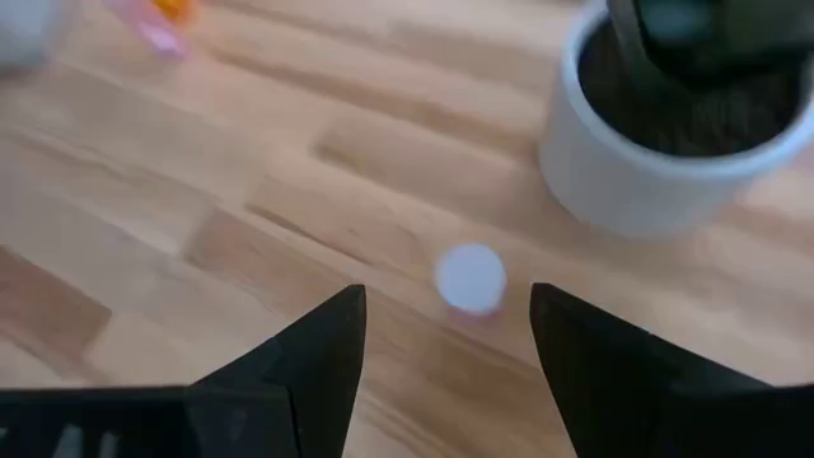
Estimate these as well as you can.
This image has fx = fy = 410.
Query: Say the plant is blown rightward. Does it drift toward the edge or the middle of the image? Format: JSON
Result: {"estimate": "the edge"}
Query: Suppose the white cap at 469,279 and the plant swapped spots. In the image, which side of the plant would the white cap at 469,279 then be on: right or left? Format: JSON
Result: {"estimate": "right"}
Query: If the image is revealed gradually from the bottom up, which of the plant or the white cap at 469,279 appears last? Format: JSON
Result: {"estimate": "the plant"}
